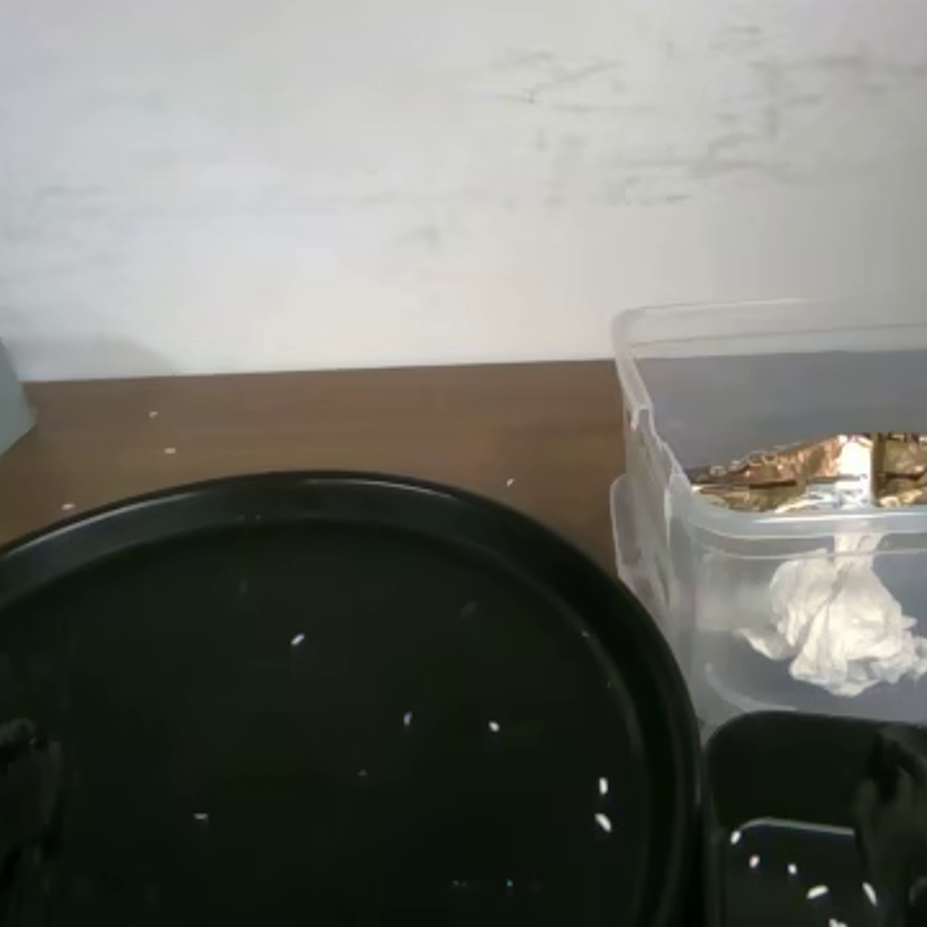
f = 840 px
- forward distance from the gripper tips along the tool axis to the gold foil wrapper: 290 mm
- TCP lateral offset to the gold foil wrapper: right: 205 mm
